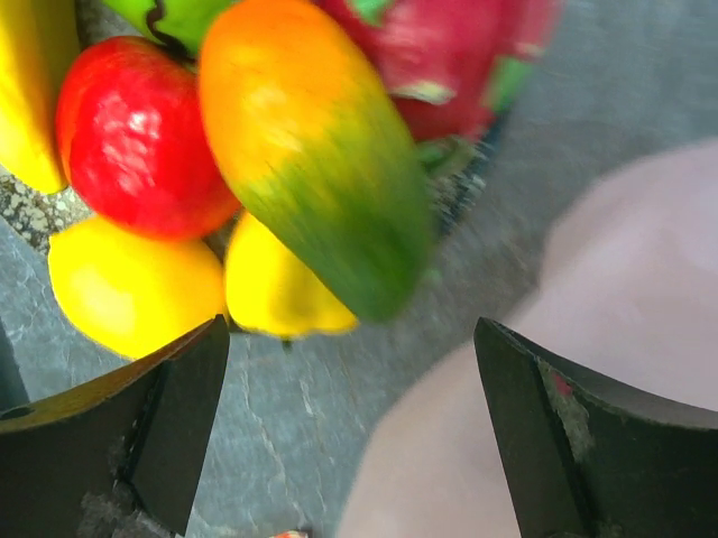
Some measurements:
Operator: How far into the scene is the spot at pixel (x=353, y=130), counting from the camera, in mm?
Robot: Somewhere near 130 mm.
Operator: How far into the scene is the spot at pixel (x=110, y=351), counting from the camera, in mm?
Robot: Somewhere near 275 mm.
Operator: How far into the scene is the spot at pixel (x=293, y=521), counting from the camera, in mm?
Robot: Somewhere near 362 mm.
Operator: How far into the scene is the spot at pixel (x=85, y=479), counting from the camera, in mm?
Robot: Somewhere near 71 mm.
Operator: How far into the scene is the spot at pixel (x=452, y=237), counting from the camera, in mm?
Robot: Somewhere near 278 mm.
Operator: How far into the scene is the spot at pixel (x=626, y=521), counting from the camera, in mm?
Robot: Somewhere near 71 mm.
